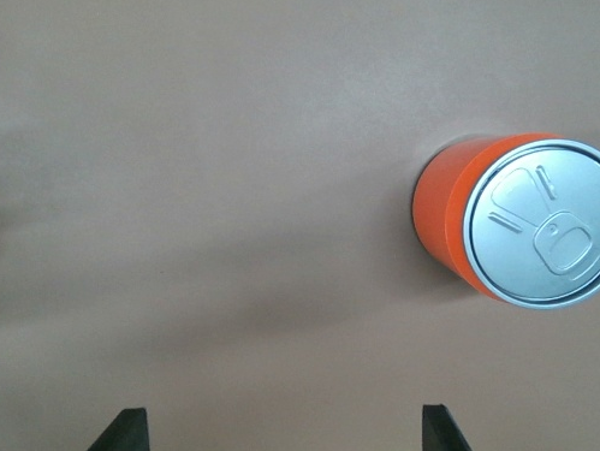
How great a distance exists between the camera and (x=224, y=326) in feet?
2.210

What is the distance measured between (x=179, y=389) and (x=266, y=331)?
0.528 feet

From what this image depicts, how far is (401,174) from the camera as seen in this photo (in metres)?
0.631

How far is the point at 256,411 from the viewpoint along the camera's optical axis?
0.691 meters

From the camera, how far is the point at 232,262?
65.9cm

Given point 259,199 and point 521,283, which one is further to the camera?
point 259,199

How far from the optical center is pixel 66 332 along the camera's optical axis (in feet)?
2.252

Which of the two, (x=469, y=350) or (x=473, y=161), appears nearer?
(x=473, y=161)

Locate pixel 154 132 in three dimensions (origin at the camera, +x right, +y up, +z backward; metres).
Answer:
(-0.195, 0.124, -0.637)

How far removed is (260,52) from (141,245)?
310mm

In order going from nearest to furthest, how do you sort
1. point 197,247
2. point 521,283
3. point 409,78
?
point 521,283, point 409,78, point 197,247

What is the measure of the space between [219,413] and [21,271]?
0.354m

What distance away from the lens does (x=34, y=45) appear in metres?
0.627

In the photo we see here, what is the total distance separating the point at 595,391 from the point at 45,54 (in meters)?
0.908

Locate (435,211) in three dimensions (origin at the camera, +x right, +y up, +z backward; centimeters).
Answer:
(15.1, 1.6, -51.3)

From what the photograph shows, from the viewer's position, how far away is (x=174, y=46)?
0.619m

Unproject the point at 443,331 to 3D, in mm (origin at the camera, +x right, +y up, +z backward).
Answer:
(207, -153, -660)

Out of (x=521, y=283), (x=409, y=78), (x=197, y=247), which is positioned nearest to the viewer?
(x=521, y=283)

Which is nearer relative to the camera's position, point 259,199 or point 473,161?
point 473,161

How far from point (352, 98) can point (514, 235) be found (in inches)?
11.32

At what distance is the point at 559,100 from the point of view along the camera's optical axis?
0.606 metres

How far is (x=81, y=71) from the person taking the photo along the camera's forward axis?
630 millimetres

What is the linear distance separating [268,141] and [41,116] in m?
0.308
